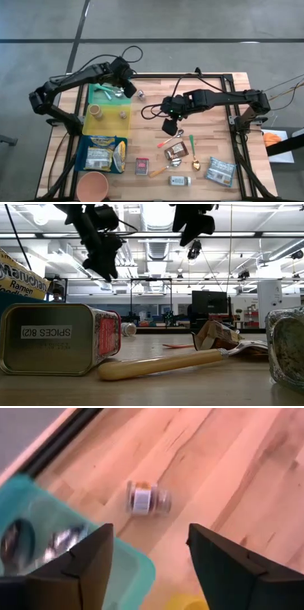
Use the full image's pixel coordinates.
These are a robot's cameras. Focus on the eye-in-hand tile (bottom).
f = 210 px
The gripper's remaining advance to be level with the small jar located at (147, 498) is 5 in.
